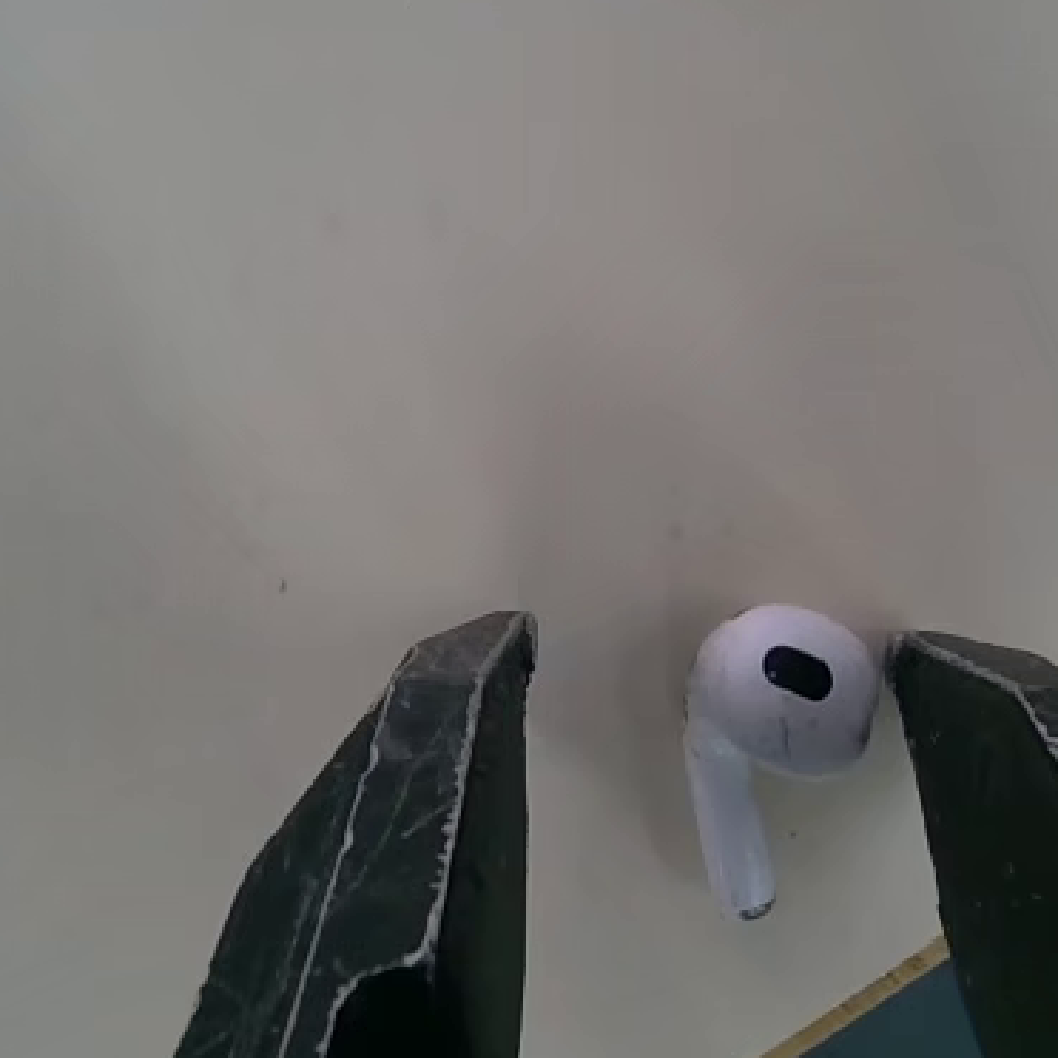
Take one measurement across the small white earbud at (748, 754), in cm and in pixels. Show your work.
True size ≈ 2.3 cm
Endpoints: (700, 835), (831, 618)
Size in the image = √((831 - 700)² + (835 - 618)²) = 253 px
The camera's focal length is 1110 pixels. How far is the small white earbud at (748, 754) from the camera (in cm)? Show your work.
Distance from the camera = focal length · true size / size in the image = 1110 · 2.3 / 253 = 10.1 cm
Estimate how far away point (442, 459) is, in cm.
10.6
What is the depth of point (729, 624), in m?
0.11
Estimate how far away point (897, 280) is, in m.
0.10
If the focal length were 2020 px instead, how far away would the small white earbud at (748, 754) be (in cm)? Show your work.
Distance from the camera = focal length · true size / size in the image = 2020 · 2.3 / 253 = 18.4 cm
